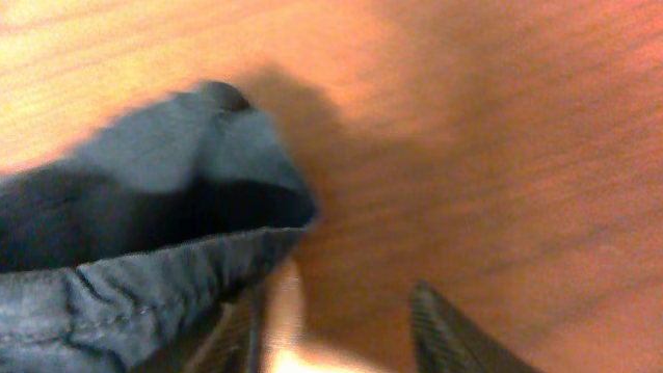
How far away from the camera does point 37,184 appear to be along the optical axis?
5.71 inches

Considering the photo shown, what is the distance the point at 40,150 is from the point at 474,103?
20.2 centimetres

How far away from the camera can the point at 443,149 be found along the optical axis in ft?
0.40

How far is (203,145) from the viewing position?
132 millimetres

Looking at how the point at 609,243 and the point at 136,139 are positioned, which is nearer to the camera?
the point at 609,243

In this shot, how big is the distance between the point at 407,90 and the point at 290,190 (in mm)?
59

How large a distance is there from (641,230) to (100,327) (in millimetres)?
171

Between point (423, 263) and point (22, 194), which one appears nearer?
point (423, 263)

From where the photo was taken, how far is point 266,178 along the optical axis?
125mm

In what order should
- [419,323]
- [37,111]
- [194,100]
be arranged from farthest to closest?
[37,111] → [194,100] → [419,323]

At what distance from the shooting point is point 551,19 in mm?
124

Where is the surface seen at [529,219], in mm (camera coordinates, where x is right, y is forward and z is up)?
(66, 112, -11)

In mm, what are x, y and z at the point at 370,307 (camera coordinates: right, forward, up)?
(14, 117, -42)

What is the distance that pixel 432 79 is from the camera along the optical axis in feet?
0.42

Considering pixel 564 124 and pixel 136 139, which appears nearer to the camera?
pixel 564 124

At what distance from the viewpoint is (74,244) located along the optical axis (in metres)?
0.14

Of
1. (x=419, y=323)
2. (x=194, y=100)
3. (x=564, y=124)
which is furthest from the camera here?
(x=194, y=100)

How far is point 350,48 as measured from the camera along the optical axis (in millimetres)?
139

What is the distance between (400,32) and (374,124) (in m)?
0.04

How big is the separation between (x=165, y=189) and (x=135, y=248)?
2.6cm

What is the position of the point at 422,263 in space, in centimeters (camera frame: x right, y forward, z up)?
(3.1, 11.6, -2.6)

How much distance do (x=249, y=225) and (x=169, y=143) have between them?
49 mm

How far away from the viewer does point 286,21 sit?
14.9cm
